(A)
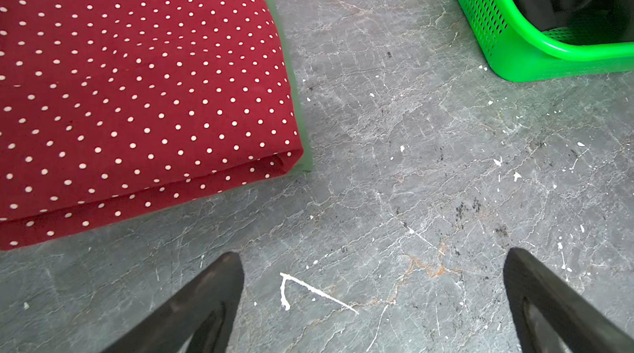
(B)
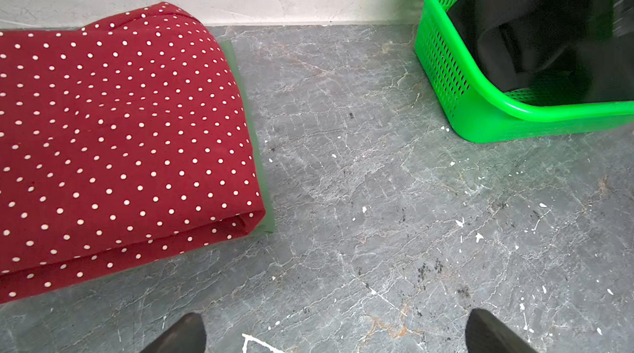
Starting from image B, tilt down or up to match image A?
down
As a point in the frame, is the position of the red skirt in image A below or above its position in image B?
above
